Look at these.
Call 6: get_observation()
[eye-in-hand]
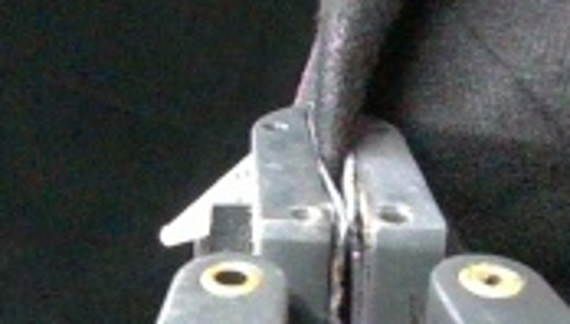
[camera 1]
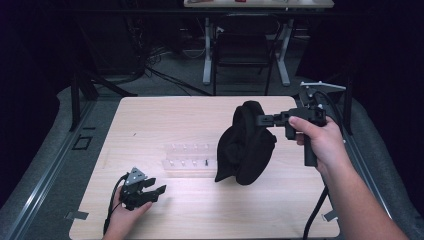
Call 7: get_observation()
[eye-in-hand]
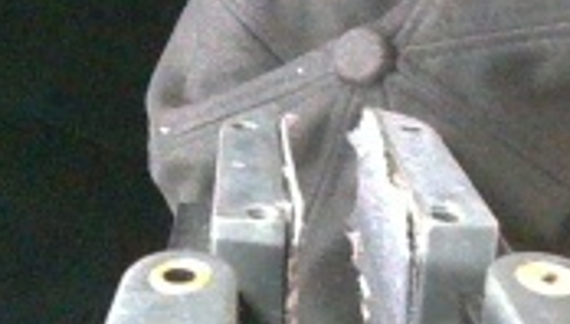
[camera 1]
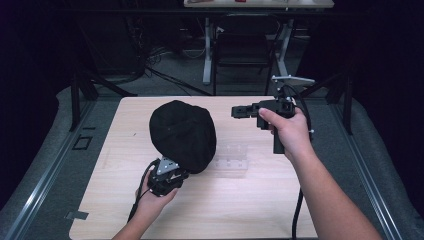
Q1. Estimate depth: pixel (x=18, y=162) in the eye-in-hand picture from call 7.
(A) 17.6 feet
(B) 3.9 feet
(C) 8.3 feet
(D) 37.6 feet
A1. (B) 3.9 feet

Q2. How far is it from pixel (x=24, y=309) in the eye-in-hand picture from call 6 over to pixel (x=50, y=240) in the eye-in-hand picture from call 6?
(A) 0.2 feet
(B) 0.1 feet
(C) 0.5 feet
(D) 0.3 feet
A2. (C) 0.5 feet

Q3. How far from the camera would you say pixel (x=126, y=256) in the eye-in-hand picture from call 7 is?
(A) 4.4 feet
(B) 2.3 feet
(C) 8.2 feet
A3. (A) 4.4 feet

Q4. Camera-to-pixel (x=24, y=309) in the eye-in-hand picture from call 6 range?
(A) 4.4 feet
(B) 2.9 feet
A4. (A) 4.4 feet

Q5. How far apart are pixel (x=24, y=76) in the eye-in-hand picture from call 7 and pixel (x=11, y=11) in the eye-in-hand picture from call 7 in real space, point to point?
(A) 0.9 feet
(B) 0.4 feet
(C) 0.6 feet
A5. (B) 0.4 feet

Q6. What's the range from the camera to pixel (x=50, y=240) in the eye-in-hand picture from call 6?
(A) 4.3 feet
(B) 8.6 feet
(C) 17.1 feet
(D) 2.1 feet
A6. (A) 4.3 feet

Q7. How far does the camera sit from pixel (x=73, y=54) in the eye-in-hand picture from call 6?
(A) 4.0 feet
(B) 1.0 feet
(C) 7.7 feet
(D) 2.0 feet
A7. (A) 4.0 feet

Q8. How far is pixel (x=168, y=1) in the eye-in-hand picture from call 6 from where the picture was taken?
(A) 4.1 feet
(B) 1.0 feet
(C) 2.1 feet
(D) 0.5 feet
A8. (A) 4.1 feet

